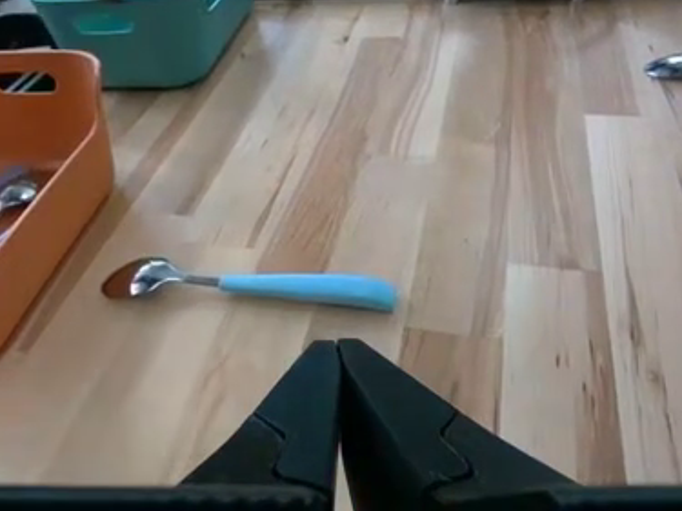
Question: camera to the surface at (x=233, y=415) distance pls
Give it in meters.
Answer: 0.247 meters

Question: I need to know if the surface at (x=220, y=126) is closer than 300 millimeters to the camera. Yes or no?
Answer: No

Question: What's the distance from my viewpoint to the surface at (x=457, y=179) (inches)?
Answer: 13.9 inches

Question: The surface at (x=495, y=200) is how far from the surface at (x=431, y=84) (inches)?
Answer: 5.4 inches

